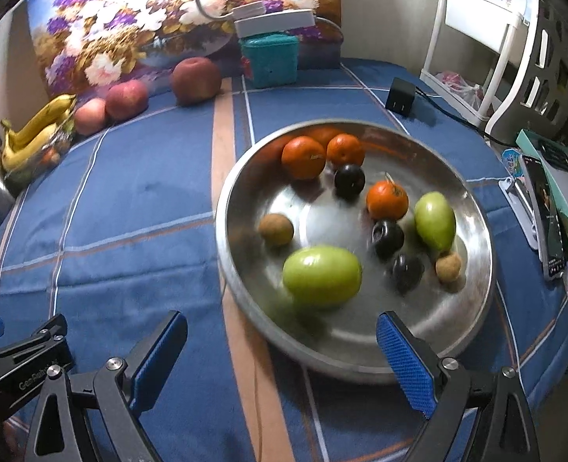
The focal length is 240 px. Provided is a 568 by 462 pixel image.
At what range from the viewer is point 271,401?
0.128m

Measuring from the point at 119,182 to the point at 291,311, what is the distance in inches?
9.50

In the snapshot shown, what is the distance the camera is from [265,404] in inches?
4.96

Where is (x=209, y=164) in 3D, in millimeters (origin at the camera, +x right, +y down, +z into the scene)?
(-77, -69, 234)

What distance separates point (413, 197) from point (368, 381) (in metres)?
0.178

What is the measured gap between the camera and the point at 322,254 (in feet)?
0.484

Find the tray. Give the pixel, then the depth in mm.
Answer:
(473, 228), 171 mm

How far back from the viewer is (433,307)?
0.513 ft

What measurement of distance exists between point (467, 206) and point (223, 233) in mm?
218

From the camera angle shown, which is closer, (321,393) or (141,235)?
(321,393)

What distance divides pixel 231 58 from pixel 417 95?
1.113ft

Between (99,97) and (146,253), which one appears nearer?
(146,253)

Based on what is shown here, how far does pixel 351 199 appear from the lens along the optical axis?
21.2 centimetres

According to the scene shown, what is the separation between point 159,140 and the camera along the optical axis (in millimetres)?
265

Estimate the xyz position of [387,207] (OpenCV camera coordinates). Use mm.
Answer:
(81, -19, 177)

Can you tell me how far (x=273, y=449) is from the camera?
10.8 cm

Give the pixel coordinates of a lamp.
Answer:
(273, 17)

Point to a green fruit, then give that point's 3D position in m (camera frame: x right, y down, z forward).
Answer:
(321, 277), at (0.022, 0.027, 0.138)

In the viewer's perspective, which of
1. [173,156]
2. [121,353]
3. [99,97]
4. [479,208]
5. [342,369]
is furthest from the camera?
[99,97]

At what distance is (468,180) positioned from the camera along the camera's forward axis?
0.234m
